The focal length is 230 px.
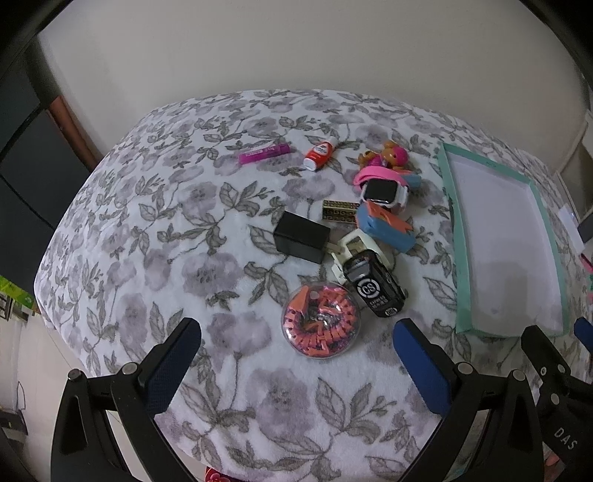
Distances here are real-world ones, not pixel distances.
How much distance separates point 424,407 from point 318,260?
193 millimetres

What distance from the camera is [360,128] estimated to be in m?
0.35

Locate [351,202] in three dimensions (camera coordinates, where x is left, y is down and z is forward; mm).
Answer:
(-65, -60, 252)

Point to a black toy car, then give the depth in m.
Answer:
(373, 284), 0.177 m

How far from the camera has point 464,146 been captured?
1.061ft

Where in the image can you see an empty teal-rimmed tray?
[506,247]

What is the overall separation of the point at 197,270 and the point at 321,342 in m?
0.16

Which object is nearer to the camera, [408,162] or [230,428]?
[230,428]

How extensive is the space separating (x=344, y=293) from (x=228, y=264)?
13.5cm

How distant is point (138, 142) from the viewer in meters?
0.45

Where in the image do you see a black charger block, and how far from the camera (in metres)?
(301, 237), 0.217 metres

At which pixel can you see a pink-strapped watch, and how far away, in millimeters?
[382,187], 228 millimeters

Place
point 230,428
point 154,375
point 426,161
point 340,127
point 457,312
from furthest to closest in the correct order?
1. point 340,127
2. point 426,161
3. point 457,312
4. point 230,428
5. point 154,375

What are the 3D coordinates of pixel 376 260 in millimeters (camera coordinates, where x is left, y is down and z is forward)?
(-68, 4, 183)

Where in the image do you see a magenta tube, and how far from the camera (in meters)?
[264, 153], 0.328 meters

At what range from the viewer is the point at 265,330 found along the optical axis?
0.22 m

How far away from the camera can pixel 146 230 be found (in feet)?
0.97

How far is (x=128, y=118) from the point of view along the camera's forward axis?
653 mm

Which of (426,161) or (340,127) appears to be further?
(340,127)

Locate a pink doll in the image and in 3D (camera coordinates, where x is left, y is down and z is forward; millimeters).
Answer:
[386,156], at (-127, -138, 280)

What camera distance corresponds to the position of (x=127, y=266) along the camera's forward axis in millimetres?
268

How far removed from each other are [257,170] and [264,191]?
0.05m

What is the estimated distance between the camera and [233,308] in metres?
0.23
